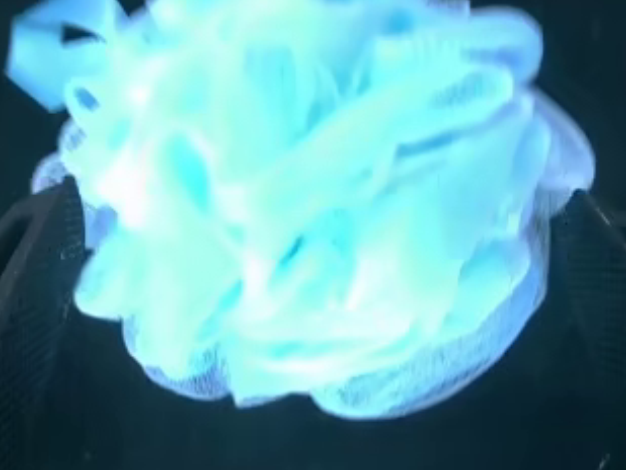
the pouf at 317,175 distance to camera - 149 millimetres
sensor-to-point at 183,132 distance - 150 millimetres
the point at 256,238 camera range - 151 millimetres
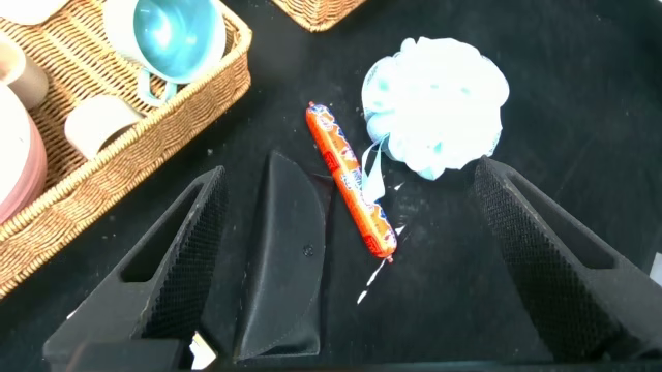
the black pouch at 284,257 distance to camera - 268 millimetres
sensor-to-point at 34,118 distance - 300 millimetres
the point at 293,172 camera range - 293 millimetres
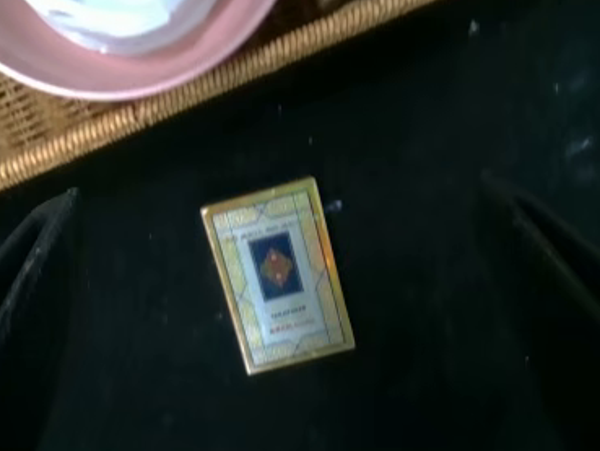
the card box at 278,275 distance to camera - 283 millimetres
sensor-to-point at 395,417 distance - 315 millimetres
the point at 283,197 camera range - 276 millimetres
